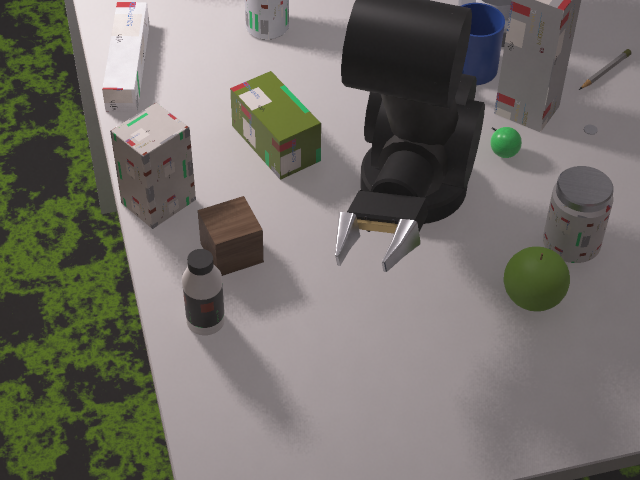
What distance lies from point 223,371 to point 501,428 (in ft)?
1.096

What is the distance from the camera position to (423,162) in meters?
1.526

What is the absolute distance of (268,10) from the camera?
1883 mm

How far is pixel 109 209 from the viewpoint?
103.38 inches

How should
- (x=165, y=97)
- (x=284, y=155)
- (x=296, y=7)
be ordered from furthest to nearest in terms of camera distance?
1. (x=296, y=7)
2. (x=165, y=97)
3. (x=284, y=155)

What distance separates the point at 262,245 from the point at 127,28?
463 millimetres

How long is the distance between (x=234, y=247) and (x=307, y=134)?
0.207 metres

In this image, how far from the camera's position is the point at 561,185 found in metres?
1.580

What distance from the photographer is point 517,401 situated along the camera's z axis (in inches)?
59.08

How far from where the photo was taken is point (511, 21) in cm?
169.8

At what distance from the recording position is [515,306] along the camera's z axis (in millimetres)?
1595

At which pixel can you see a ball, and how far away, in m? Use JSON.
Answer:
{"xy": [506, 142], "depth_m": 1.737}

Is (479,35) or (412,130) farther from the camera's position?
(479,35)

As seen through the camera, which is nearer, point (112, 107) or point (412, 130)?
point (412, 130)

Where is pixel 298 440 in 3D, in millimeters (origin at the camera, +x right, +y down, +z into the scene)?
(-25, 229, 1462)

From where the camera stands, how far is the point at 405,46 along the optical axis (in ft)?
4.419

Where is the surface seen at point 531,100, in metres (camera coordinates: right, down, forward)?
(0.293, -0.193, 1.771)

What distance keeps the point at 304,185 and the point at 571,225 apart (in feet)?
1.204

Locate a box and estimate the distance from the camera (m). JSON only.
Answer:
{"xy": [126, 57], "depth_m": 1.833}
